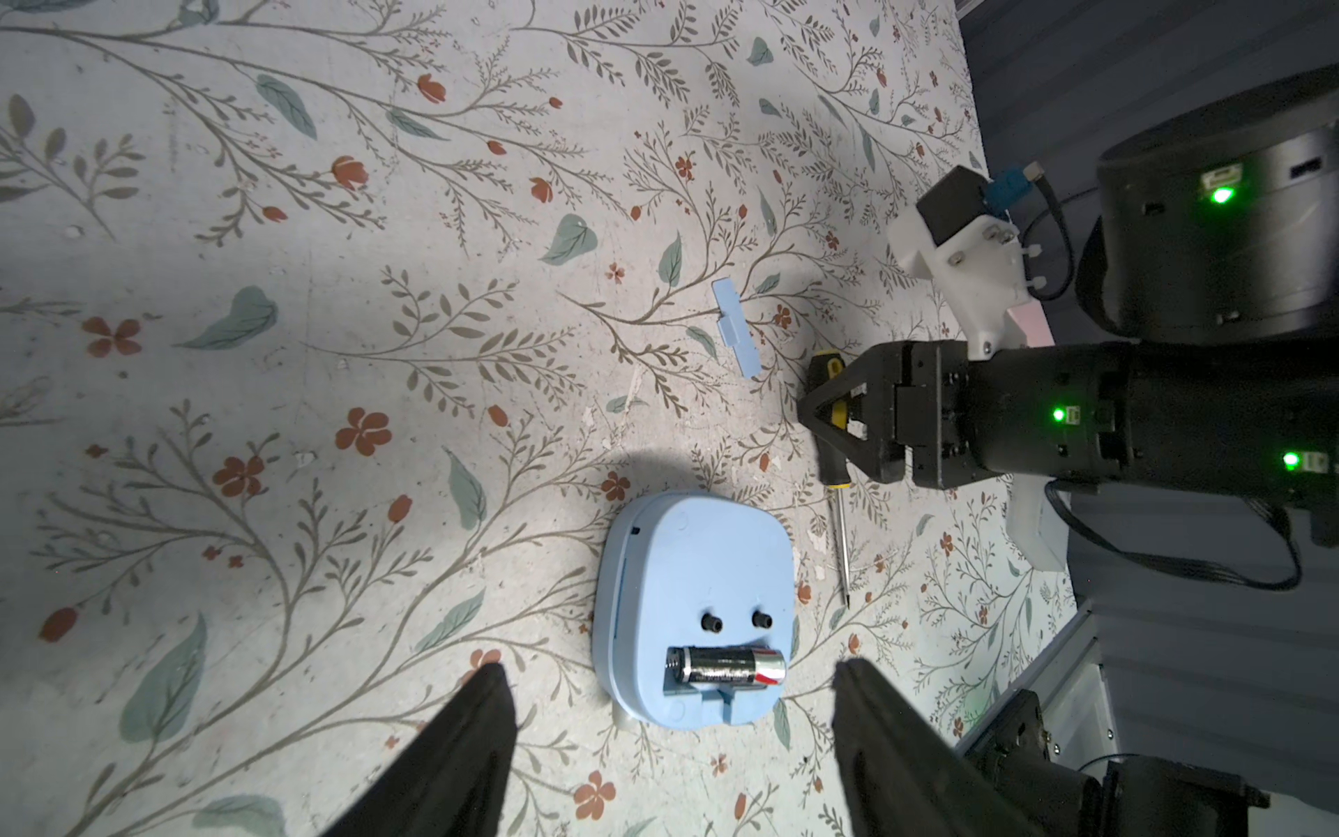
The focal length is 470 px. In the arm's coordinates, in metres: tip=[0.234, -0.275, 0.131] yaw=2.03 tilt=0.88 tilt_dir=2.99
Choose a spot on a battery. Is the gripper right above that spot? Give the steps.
Battery: pixel (741, 664)
Going straight down, the gripper lands at: (503, 608)
Error right in the image ≈ 0.087 m
Error up in the image ≈ -0.023 m
Image right, in the arm's axes = (cos(yaw), sin(yaw)) = (cos(2.03), sin(2.03)) = (-0.443, 0.896)
Image up, in the arm's axes = (-sin(yaw), cos(yaw)) = (-0.896, -0.443)
Move = error right * image right + error up * image up = 0.087 * (-0.443, 0.896) + (-0.023) * (-0.896, -0.443) = (-0.018, 0.088) m
Target = tip + move = (0.234, -0.275) + (-0.018, 0.088) = (0.216, -0.187) m
Distance to move = sqrt((-0.018)^2 + 0.088^2) = 0.090 m
Lined up (within 0.02 m)? 0.090 >= 0.02, so no
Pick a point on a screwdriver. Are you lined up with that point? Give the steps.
Screwdriver: pixel (825, 364)
Going straight down, the gripper lands at: (503, 608)
Error right in the image ≈ 0.178 m
Error up in the image ≈ 0.122 m
Image right, in the arm's axes = (cos(yaw), sin(yaw)) = (cos(2.03), sin(2.03)) = (-0.443, 0.896)
Image up, in the arm's axes = (-sin(yaw), cos(yaw)) = (-0.896, -0.443)
Move = error right * image right + error up * image up = 0.178 * (-0.443, 0.896) + 0.122 * (-0.896, -0.443) = (-0.188, 0.105) m
Target = tip + move = (0.234, -0.275) + (-0.188, 0.105) = (0.046, -0.170) m
Distance to move = sqrt((-0.188)^2 + 0.105^2) = 0.215 m
Lined up (within 0.02 m)? 0.215 >= 0.02, so no
